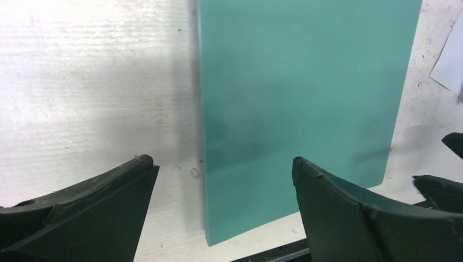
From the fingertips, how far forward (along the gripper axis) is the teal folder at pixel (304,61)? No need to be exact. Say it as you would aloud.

Four inches

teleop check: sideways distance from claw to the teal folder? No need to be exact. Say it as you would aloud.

Right three inches

